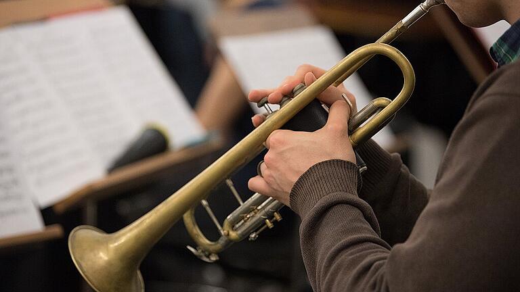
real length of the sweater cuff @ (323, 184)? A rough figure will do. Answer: 0.1 m
